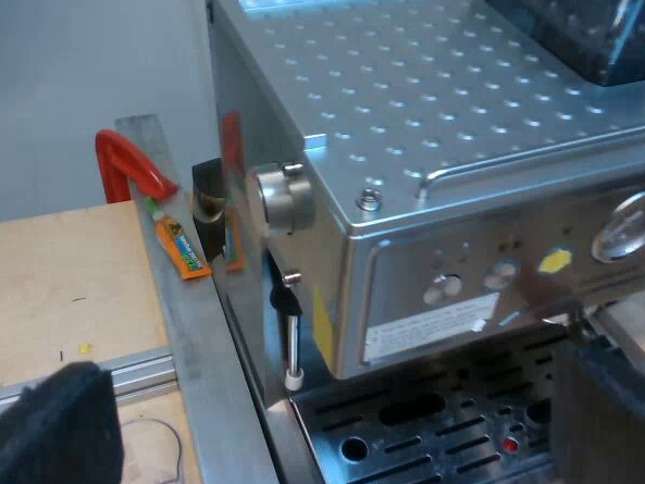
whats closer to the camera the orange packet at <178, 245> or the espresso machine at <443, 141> The espresso machine.
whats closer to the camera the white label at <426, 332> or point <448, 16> The white label at <426, 332>.
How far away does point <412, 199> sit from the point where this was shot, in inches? ~10.4 inches.
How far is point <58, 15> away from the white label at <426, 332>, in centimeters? ~97.9 centimeters.
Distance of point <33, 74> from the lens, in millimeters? ~1118 millimeters.
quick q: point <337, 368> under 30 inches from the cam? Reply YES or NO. YES.
